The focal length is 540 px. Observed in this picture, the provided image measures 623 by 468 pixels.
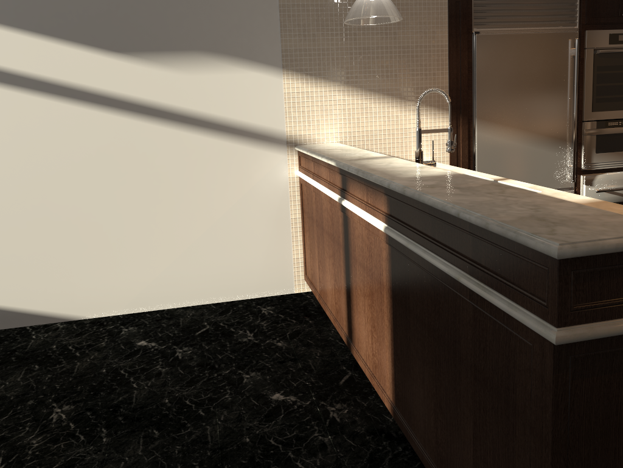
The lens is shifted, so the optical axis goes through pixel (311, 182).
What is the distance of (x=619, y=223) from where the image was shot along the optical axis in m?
1.23

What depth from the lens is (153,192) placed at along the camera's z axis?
367 cm

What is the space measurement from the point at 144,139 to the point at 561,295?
9.94 feet

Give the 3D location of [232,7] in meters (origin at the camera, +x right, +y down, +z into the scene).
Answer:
(-0.53, -1.18, 3.61)

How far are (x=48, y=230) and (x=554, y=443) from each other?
10.8 feet

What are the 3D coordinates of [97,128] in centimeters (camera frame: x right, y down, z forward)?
(-141, -36, 353)

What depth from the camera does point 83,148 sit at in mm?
3533

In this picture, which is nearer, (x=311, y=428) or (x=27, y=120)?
(x=311, y=428)

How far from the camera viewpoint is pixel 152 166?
12.0ft

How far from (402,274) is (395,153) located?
2.09 meters

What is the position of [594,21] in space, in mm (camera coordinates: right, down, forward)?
(2209, -1261, 4200)

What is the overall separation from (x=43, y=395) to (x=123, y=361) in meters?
0.44

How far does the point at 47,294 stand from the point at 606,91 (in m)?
4.45

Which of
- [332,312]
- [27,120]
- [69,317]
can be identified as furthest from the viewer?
[69,317]

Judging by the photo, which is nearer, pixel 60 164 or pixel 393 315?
pixel 393 315

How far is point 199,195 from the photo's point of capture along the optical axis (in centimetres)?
374

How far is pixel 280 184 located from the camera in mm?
3849

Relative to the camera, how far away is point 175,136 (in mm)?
3647

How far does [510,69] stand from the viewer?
13.5 feet

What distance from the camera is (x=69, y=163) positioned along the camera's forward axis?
3.53 meters

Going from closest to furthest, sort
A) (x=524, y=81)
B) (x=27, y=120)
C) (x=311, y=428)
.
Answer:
(x=311, y=428), (x=27, y=120), (x=524, y=81)

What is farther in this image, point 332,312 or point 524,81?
point 524,81

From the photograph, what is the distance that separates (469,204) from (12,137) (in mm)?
3057
